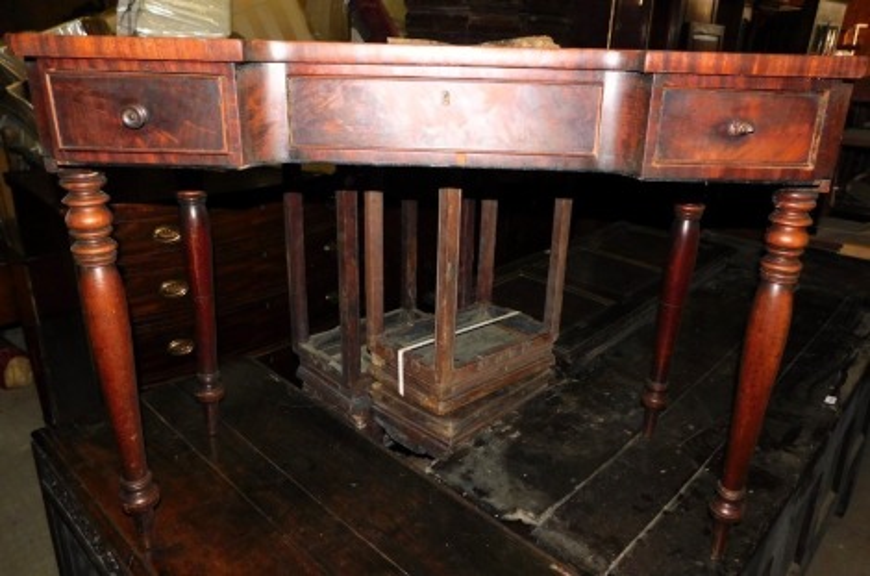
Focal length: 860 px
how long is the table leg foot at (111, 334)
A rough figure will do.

approximately 0.6 m

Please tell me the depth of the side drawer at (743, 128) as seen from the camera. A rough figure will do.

approximately 1.2 m

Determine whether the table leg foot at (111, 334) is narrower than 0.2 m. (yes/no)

yes

